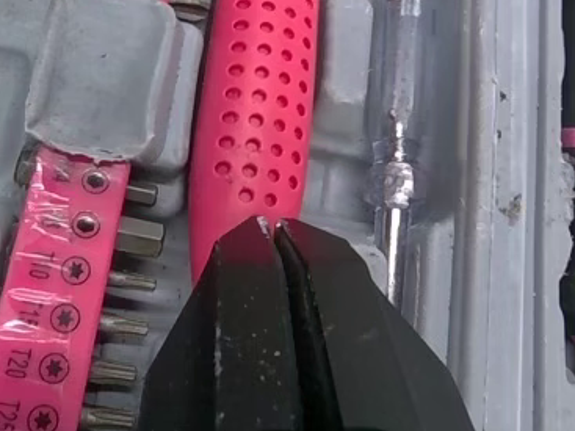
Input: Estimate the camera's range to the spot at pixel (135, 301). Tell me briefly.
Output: Estimated at 4.3 inches.
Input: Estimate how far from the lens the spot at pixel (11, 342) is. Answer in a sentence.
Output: The spot at pixel (11, 342) sits about 3.7 inches away.
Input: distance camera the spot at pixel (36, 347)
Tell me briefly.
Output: About 3.7 inches from the camera.
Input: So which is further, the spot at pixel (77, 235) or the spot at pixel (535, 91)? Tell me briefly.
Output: Looks like the spot at pixel (535, 91).
